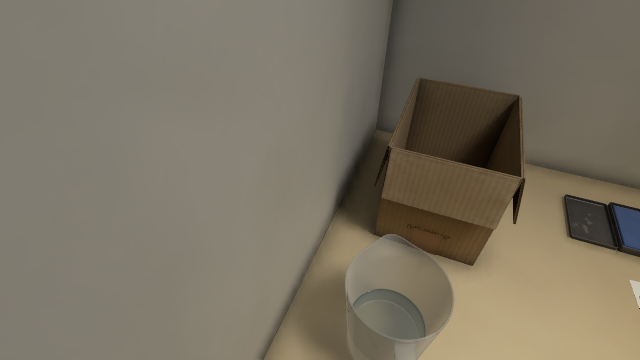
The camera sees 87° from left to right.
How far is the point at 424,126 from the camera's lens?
665 mm

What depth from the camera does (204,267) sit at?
259mm

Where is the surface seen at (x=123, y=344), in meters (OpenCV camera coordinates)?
(-0.116, 0.097, 0.198)

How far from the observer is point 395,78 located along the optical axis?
734 mm

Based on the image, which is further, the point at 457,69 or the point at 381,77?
the point at 381,77

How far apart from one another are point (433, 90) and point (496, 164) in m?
0.17

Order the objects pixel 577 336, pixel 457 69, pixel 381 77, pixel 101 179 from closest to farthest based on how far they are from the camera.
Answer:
pixel 101 179 < pixel 577 336 < pixel 457 69 < pixel 381 77

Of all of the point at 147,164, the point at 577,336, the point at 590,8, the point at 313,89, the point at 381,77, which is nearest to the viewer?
the point at 147,164

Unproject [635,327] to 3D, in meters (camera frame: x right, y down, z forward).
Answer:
(0.455, 0.212, 0.484)

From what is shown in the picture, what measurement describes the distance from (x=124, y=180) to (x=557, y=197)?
29.88 inches

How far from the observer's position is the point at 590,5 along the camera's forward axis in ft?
1.74

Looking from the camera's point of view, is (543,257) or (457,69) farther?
(457,69)

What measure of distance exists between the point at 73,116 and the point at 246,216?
0.18m

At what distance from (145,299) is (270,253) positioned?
0.19 meters

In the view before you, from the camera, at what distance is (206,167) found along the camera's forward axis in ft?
0.75

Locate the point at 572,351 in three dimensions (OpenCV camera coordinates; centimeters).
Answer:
(34.6, 23.5, 46.1)

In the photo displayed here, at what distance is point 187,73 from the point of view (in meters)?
0.19

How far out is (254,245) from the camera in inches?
13.25

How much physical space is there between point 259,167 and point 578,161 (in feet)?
2.34

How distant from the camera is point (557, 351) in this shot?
1.513 ft

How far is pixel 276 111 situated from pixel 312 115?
96 millimetres

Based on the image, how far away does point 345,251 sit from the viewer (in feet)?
1.90

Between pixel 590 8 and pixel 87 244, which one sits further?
pixel 590 8
